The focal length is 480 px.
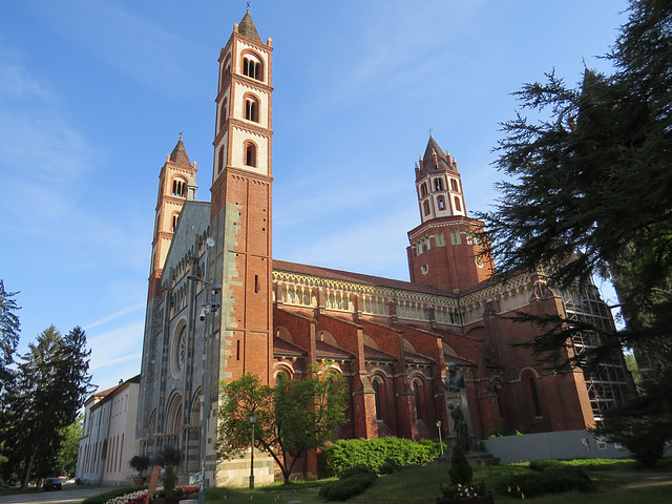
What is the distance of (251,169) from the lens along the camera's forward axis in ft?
105

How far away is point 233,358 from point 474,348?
18.7m

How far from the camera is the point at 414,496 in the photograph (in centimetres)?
1368

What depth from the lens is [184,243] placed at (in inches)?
1431

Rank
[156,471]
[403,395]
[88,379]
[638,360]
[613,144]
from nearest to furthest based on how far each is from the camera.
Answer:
[613,144] < [156,471] < [403,395] < [638,360] < [88,379]

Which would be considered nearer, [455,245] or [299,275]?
[299,275]

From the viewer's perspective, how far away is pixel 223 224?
29562 mm

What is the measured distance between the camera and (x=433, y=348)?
112ft

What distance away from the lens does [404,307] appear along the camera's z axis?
40500mm

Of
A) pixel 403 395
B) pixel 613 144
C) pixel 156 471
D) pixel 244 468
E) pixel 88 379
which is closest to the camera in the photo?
pixel 613 144

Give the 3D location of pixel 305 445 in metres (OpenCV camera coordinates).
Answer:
(-1.47, 9.20, 22.97)

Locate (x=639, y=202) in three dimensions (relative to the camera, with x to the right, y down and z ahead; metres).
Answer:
(5.05, -0.83, 8.04)

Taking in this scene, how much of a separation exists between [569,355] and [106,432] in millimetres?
42027

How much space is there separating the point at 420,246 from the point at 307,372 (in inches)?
1049

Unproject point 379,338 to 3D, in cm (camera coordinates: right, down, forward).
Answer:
(308, 611, 3412)

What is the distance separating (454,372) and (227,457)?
11.6m

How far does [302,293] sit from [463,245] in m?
20.6

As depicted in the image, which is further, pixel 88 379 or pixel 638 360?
pixel 88 379

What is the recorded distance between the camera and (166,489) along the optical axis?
16078 mm

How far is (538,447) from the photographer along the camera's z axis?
27.2m

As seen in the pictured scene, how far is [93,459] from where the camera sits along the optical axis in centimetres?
5031

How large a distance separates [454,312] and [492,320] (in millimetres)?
4586
